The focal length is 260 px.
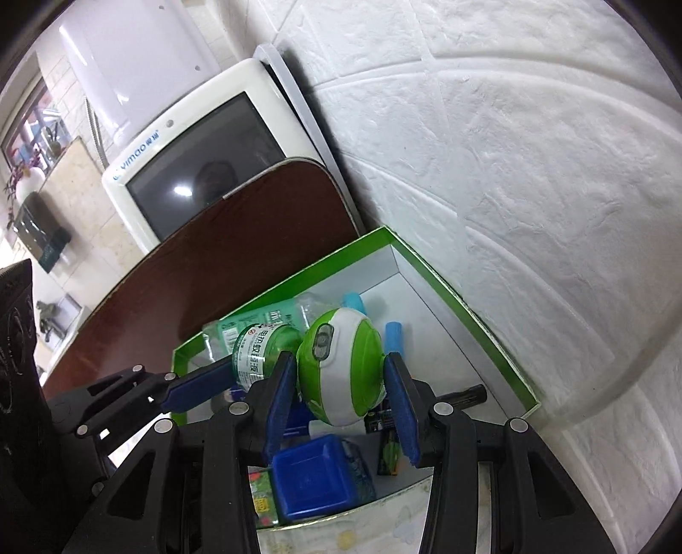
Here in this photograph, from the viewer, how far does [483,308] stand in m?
0.141

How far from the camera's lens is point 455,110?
0.072 meters

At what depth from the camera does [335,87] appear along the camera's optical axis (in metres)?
0.147

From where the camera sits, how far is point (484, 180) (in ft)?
0.274

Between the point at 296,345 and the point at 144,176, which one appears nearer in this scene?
the point at 296,345

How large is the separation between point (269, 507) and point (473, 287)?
224 mm

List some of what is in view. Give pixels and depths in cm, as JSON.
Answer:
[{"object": "green-rimmed box", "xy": [479, 327], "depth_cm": 14.9}]

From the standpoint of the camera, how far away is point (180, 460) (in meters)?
0.056

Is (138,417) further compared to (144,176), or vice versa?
(144,176)

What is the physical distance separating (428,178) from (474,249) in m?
0.044

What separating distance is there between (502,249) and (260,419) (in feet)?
0.372

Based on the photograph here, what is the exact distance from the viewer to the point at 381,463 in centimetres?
17.0

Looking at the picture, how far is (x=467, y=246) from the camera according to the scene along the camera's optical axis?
125 millimetres

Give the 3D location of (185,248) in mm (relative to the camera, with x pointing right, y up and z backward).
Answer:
(-138, 39, -205)

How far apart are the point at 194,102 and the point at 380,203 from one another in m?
0.211

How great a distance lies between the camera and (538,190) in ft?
0.196

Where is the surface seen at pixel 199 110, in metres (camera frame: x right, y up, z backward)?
(-0.134, 0.175, -0.181)

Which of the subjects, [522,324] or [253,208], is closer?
[522,324]
